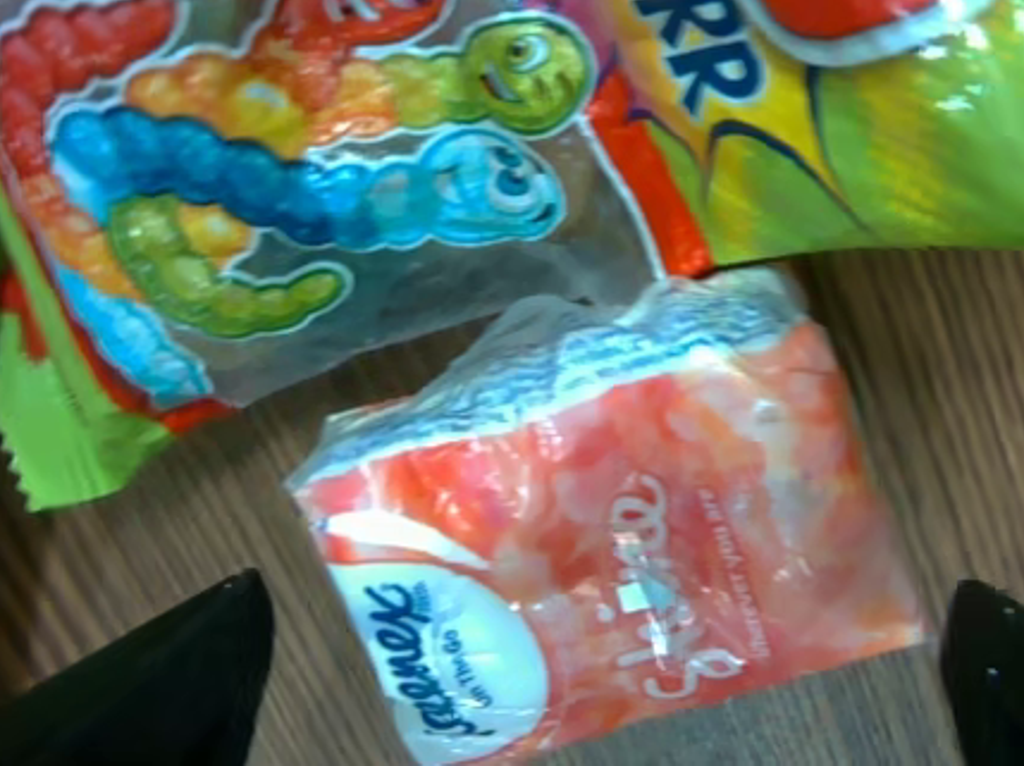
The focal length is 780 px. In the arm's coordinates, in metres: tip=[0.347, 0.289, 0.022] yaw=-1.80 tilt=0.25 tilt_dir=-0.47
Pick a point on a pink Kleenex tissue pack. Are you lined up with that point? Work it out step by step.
Pink Kleenex tissue pack: at (614, 530)
Where the gripper would land: (604, 617)
Offset right in the picture ≈ 0.000 m
Offset up in the picture ≈ 0.011 m
Picture right, in the arm's axes = (cos(yaw), sin(yaw)) = (cos(-1.80), sin(-1.80)) = (-0.227, -0.974)
Picture up, in the arm's axes = (-sin(yaw), cos(yaw)) = (0.974, -0.227)
Move = offset right * picture right + offset up * picture up = 0.000 * (-0.227, -0.974) + 0.011 * (0.974, -0.227) = (0.011, -0.002) m
Goal = tip + move = (0.347, 0.289) + (0.011, -0.002) = (0.358, 0.287) m
Distance to move = sqrt(0.011^2 + (-0.002)^2) = 0.011 m
Lined up (within 0.02 m)? 0.011 < 0.02, so yes
